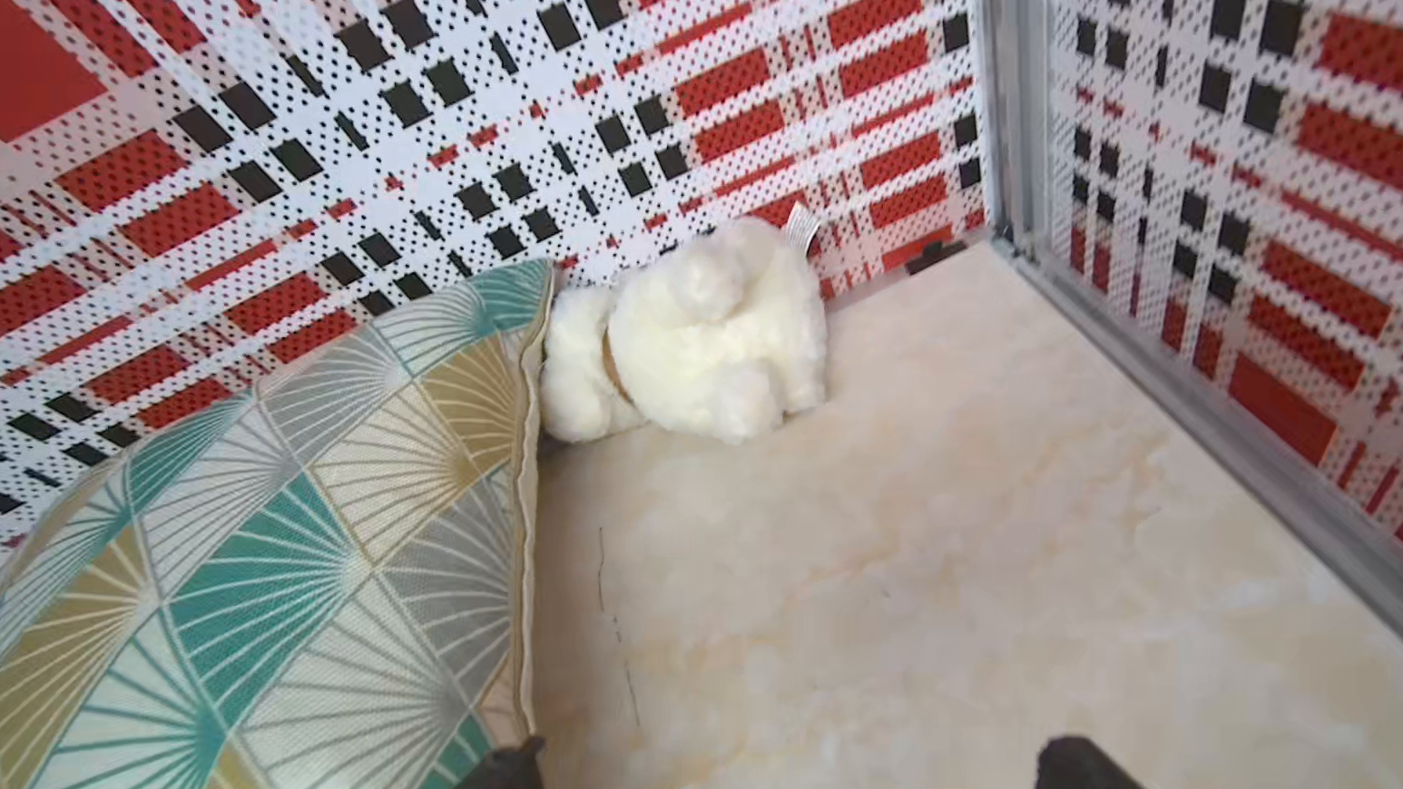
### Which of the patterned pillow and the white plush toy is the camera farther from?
The white plush toy

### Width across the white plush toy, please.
12.2 cm

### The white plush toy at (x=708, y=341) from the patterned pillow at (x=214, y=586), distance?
27.0 cm

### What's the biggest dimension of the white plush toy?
20.2 cm

